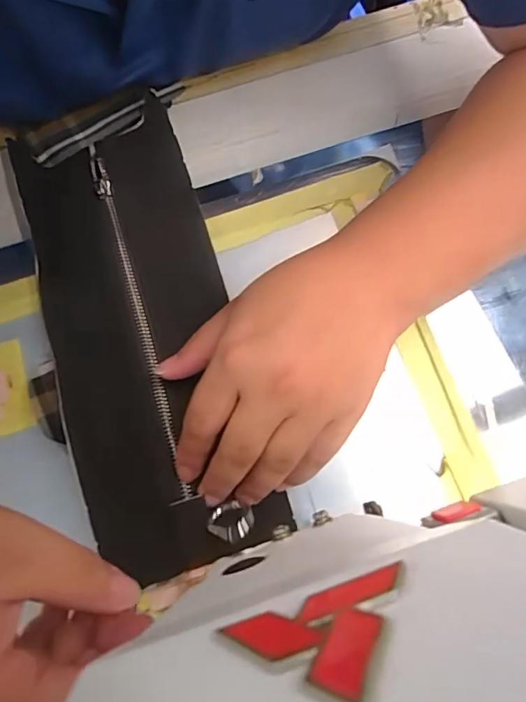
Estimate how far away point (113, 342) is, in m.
0.284
